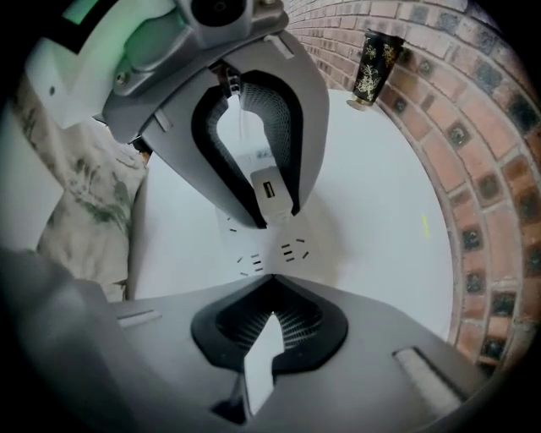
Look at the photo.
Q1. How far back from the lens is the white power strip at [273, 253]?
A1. 11.5 cm

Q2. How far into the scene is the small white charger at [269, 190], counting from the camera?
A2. 10.4 cm

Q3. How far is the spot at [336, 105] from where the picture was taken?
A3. 22.2 cm

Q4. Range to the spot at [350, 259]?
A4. 12.7 cm

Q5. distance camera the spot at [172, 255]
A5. 13.7 cm

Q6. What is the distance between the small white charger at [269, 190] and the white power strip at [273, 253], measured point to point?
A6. 5.6 cm

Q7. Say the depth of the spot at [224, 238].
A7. 12.4 cm

